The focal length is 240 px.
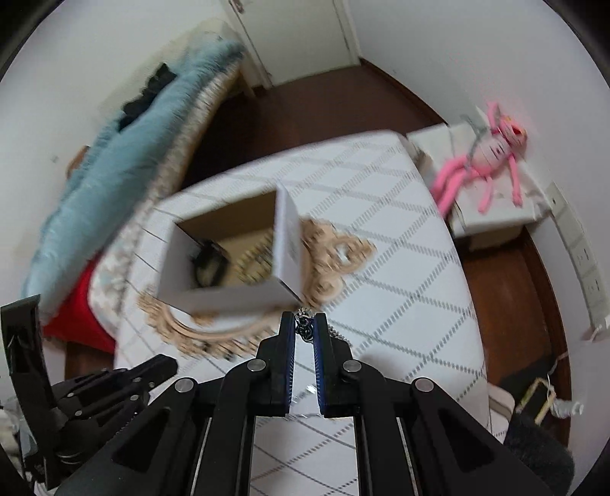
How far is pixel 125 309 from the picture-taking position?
35.6 centimetres

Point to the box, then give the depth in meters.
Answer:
(225,296), 0.238 meters

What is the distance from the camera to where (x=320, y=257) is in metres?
0.282

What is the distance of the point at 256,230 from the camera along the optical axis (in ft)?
1.072

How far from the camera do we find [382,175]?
31.2 cm

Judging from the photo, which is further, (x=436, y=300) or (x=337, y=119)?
(x=337, y=119)

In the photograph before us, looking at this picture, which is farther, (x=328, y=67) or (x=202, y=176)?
(x=328, y=67)

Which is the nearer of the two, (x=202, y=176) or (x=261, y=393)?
(x=261, y=393)

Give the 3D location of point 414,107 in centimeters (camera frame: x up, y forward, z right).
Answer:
(89.6, 105.6, 65.4)

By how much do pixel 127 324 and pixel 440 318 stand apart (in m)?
0.488

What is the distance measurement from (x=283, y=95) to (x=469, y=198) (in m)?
1.672

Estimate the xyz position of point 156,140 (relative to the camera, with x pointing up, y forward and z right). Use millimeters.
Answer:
(350, 530, -431)

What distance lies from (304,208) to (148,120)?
0.677 metres

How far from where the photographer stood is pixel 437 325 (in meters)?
0.204

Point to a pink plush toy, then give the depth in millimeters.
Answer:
(484,160), 484 millimeters

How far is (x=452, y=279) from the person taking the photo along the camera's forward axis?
0.716ft

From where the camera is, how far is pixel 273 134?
1261 mm

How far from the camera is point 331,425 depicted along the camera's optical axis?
0.190 meters

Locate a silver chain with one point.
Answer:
(305,324)

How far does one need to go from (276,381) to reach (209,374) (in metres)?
0.231
